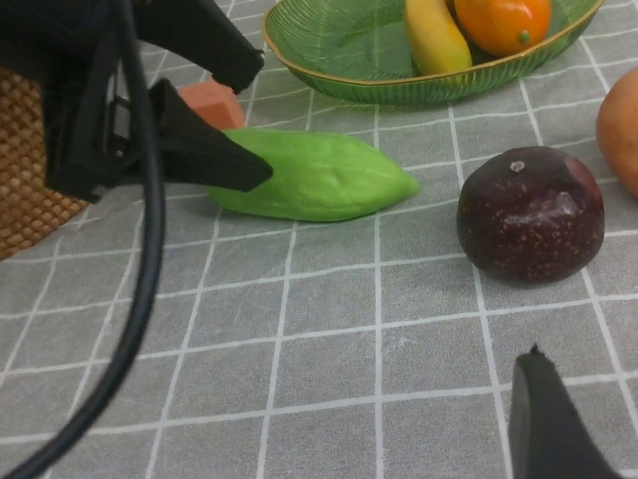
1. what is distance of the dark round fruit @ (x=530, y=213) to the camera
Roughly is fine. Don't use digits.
twenty-five centimetres
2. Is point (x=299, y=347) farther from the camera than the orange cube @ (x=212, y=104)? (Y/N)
N
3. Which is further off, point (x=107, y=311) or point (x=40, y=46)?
point (x=107, y=311)
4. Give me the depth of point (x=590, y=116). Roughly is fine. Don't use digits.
thirty-six centimetres
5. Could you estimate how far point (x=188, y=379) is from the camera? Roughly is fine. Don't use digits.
twenty-nine centimetres
